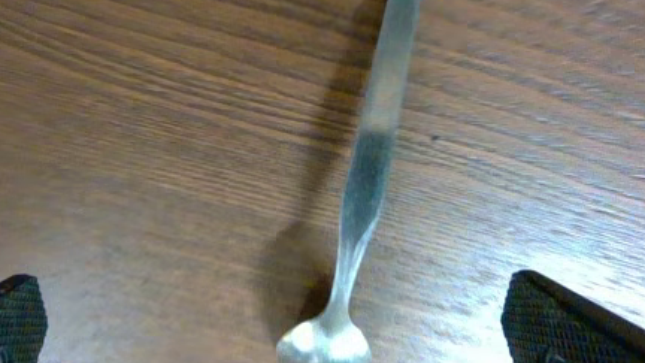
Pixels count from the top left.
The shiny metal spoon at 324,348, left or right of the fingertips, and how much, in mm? right 15 mm
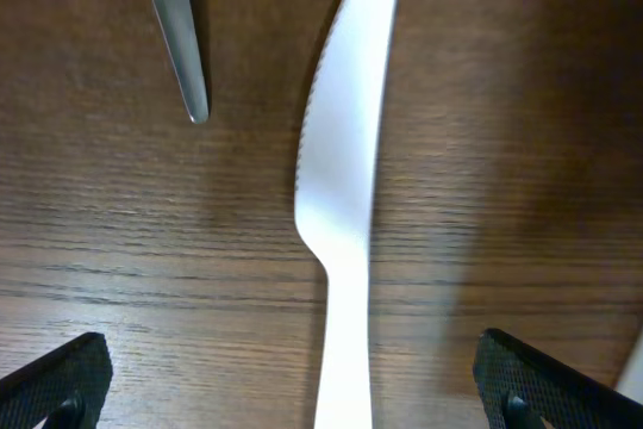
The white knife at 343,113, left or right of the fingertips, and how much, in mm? right 14 mm
